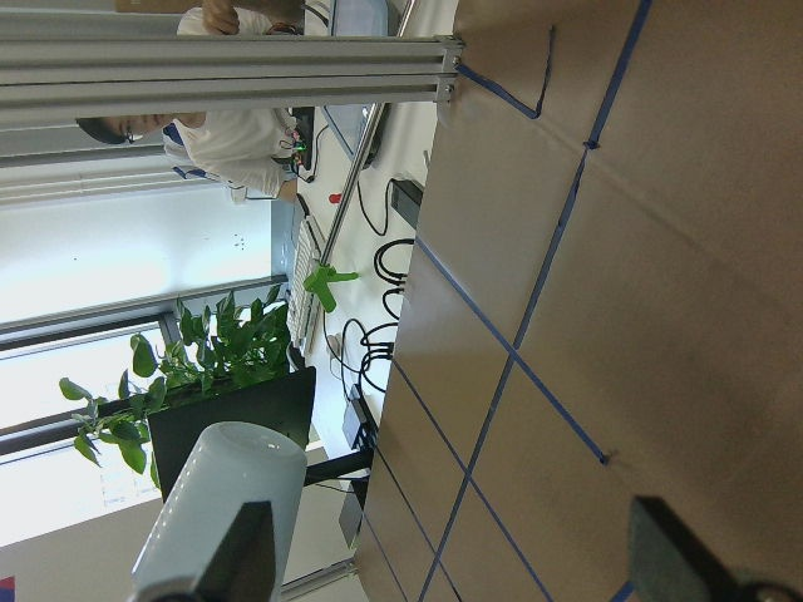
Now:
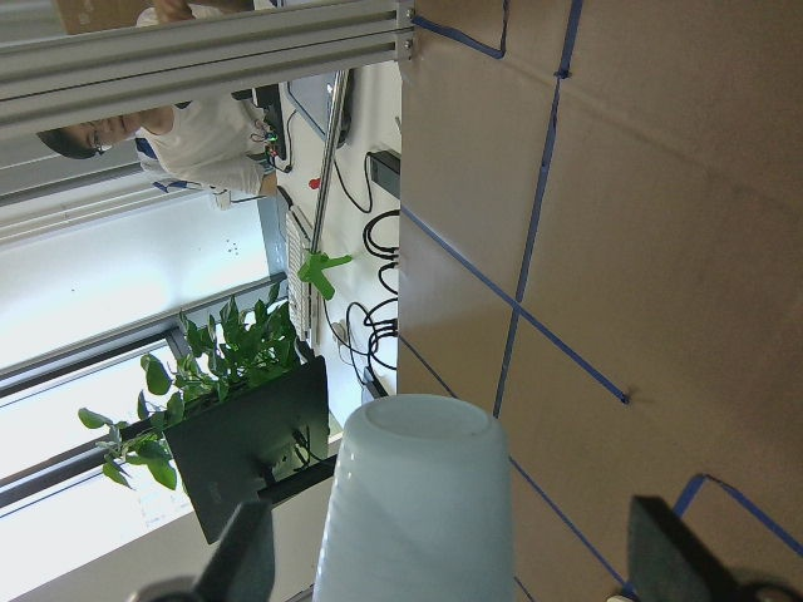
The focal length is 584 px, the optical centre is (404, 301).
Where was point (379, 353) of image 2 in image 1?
[370, 373]
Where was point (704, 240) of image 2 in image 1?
[700, 323]
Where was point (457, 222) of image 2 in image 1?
[468, 262]
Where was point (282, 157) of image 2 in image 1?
[307, 167]
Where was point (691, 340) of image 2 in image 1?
[675, 415]
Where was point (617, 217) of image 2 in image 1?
[622, 287]
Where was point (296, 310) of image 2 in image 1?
[294, 316]
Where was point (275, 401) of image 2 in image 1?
[261, 404]
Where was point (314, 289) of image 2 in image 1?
[316, 299]
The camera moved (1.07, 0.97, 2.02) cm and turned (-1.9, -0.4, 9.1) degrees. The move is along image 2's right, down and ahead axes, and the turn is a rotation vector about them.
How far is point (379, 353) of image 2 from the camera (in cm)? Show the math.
Match in image 1: (370, 373)
Lens distortion: small
Corrected for the turn = (370, 373) rotated by (1.9, 0.4, -9.1) degrees = (384, 358)
Shift in x = 384 − 379 = 5 px, too small to triangulate
Depth by eye ≈ 118.8 cm
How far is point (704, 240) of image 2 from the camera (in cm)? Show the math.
Match in image 1: (700, 323)
Lens distortion: small
Corrected for the turn = (700, 323) rotated by (1.9, 0.4, -9.1) degrees = (704, 256)
Shift in y = 256 − 240 = 16 px
Pixels from centre = 256 − 301 = -45 px
Depth = (focal length × move down − pixels from centre × move ahead) / shift = (584 × 0.97 − (-45) × 2.02) / 16 = (566.48 − (-90.9)) / 16 = 657.38 / 16 = 41.1 cm
